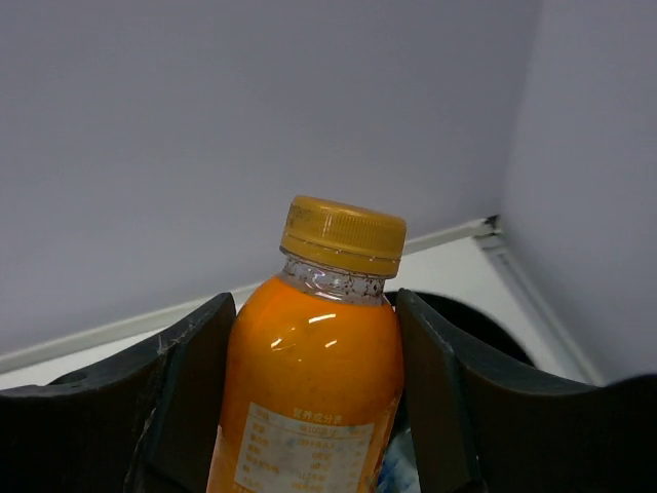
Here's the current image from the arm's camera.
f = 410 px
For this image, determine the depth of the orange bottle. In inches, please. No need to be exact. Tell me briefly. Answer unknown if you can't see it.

Around 4 in.

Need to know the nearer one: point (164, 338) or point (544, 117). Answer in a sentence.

Point (164, 338) is closer to the camera.

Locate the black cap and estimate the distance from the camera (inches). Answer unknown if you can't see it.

unknown

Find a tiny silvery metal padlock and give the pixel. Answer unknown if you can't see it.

unknown

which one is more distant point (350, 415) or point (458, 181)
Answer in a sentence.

Point (458, 181) is the more distant one.

